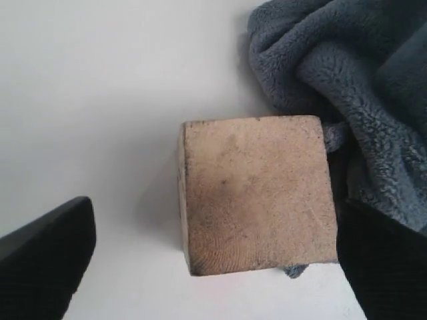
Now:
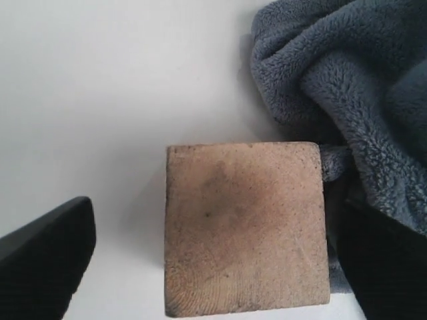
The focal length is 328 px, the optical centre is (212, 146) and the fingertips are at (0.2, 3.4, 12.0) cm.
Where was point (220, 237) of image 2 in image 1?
[236, 201]
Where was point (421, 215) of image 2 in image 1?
[418, 173]
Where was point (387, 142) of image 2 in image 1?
[381, 111]
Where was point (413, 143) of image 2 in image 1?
[404, 111]
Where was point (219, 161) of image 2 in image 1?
[231, 134]
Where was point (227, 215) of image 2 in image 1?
[241, 181]
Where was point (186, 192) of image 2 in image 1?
[203, 162]
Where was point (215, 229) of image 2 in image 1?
[231, 194]
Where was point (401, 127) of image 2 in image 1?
[391, 99]
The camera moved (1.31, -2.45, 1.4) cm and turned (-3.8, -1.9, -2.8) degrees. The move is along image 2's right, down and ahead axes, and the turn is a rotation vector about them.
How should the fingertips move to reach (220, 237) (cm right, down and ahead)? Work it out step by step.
Same point in image 1: (236, 201)
Lens distortion: small
Without the rotation = (236, 201) rotated by (3.8, 1.9, 2.8) degrees = (245, 180)
Shift in y = 180 - 237 = -57 px
Pixels from centre = 180 - 146 = 34 px
Depth = (focal length × move down - pixels from centre × move ahead) / shift = (328 × (-2.45) - 34 × 1.4) / (-57) = (-803.6 - 47.6) / (-57) = -851.2 / (-57) = 14.9 cm
Right of the camera = (x - centre x) × depth / focal length = (220 - 212) × 14.9 / 328 = 0.4 cm
Down from the camera = (y - centre y) × depth / focal length = (237 - 146) × 14.9 / 328 = 4.1 cm
From the fingertips = (right, down, depth) - fingertips = (0.4, 4.1, 14.9) - (0.2, 3.4, 12.0) = (0.2, 0.7, 2.9) cm
Is that point where the fingertips would close? no
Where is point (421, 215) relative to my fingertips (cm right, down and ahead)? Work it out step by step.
Same point in image 1: (418, 173)
Lens distortion: small
Without the rotation = (418, 173) rotated by (3.8, 1.9, 2.8) degrees = (431, 162)
Shift in y = 162 - 215 = -53 px
Pixels from centre = 162 - 146 = 16 px
Depth = (focal length × move down - pixels from centre × move ahead) / shift = (328 × (-2.45) - 16 × 1.4) / (-53) = (-803.6 - 22.4) / (-53) = -826 / (-53) = 15.6 cm
Right of the camera ≈ 9.8 cm
Down from the camera ≈ 3.2 cm
From the fingertips = (right, down, depth) - fingertips = (9.8, 3.2, 15.6) - (0.2, 3.4, 12.0) = (9.6, -0.2, 3.6) cm
Is that point where the fingertips would close? no
